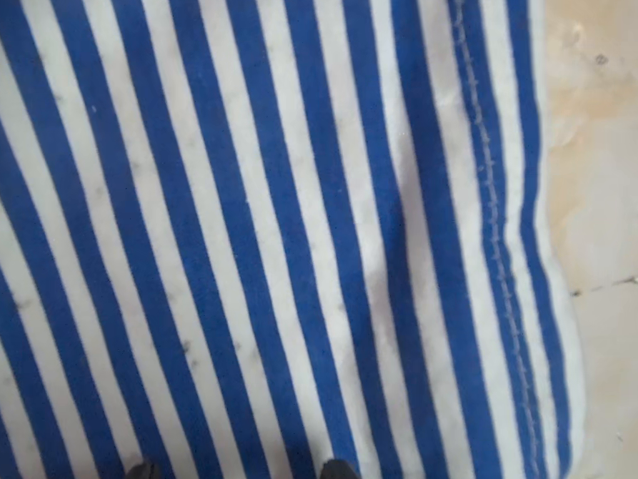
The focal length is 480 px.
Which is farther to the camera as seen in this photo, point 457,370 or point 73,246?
point 457,370

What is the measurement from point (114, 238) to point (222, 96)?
3.1cm

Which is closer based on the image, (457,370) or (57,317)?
(57,317)

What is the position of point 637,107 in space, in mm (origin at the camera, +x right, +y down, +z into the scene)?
(61, -24, 107)

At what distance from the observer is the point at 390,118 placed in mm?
93

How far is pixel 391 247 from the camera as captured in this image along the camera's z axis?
98 mm

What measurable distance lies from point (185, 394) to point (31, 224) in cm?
4.3

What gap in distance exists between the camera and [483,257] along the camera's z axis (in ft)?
0.340

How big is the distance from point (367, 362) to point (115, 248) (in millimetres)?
55

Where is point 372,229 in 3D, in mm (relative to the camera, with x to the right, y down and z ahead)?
(10, -2, 96)

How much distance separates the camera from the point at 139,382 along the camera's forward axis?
0.090 m

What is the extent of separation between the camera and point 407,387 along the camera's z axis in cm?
10.5

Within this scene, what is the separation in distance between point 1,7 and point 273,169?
53 mm

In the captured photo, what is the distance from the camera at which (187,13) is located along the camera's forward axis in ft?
0.260

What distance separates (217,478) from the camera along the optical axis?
98 mm

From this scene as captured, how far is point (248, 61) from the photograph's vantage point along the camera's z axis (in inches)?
3.29

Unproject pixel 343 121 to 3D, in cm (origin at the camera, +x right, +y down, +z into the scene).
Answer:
(0.4, -2.0, 9.0)

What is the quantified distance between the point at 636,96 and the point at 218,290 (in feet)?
0.291

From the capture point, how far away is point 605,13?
10.1 cm
